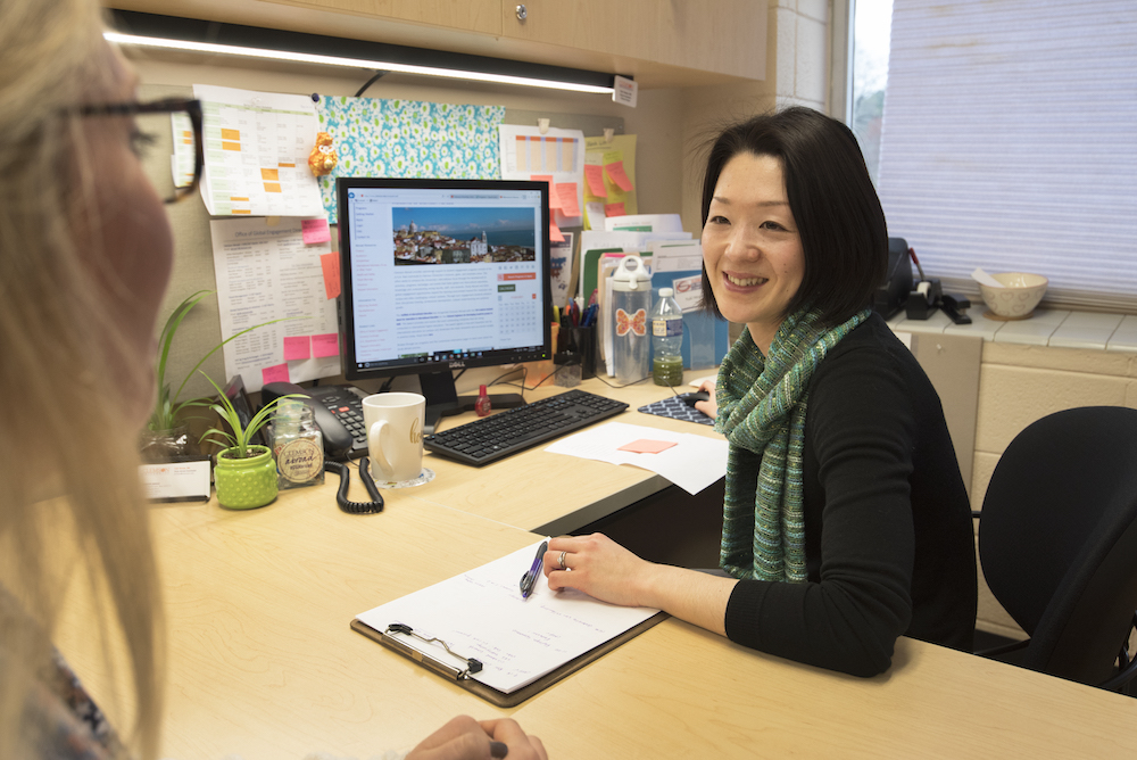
Prompt: What's the depth to the paper on desk at pixel (506,621)? Round it.
Response: 1.3m

Prompt: the depth at the clipboard at pixel (490,691)? Round it.
Response: 1.2m

Prompt: Tell me which of the green knit scarf at pixel (770,446) and the computer monitor at pixel (442,280) sits nearer to the lens.
Response: the green knit scarf

Prompt: How far away from the viewer does point (1067,104) sit? Round it.
Response: 2.7m

